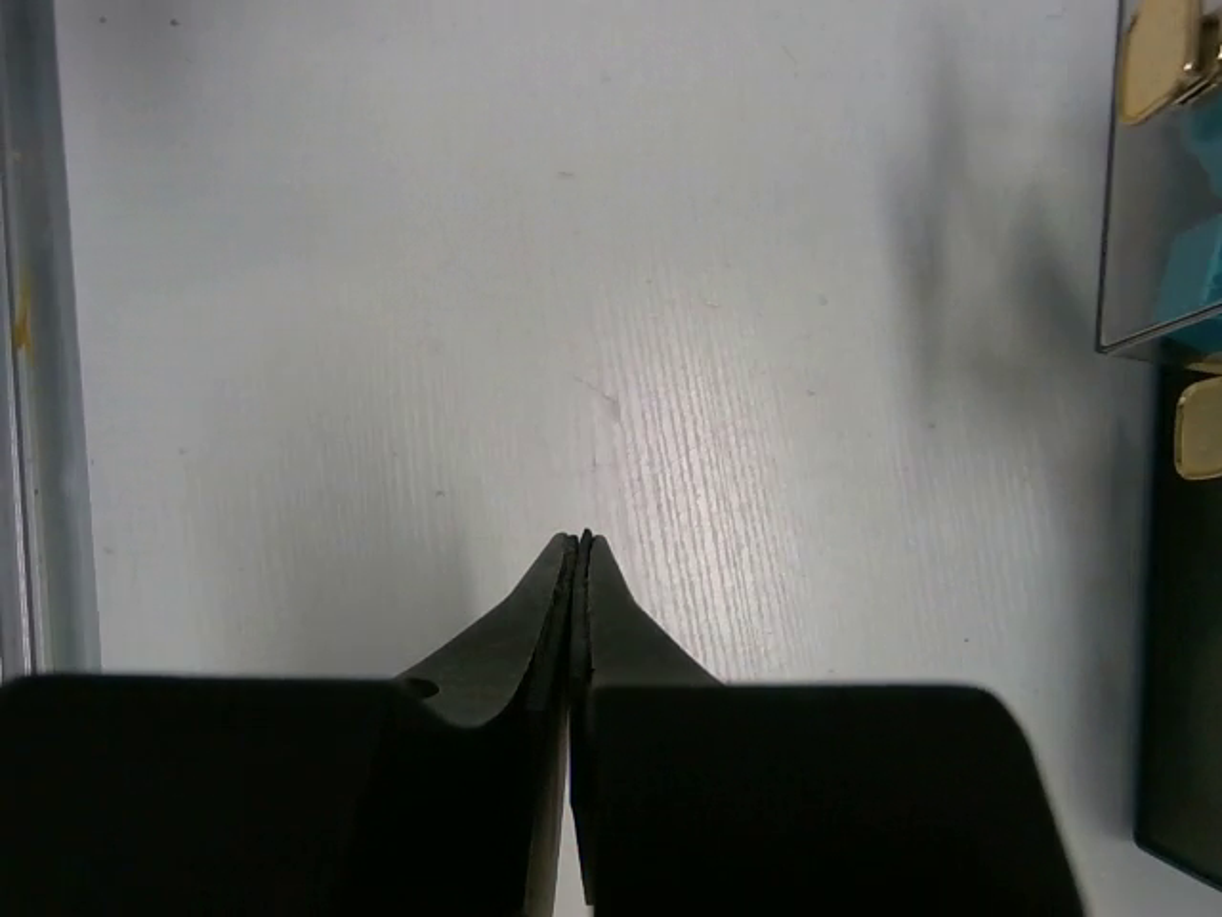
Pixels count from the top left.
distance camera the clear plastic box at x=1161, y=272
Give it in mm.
221
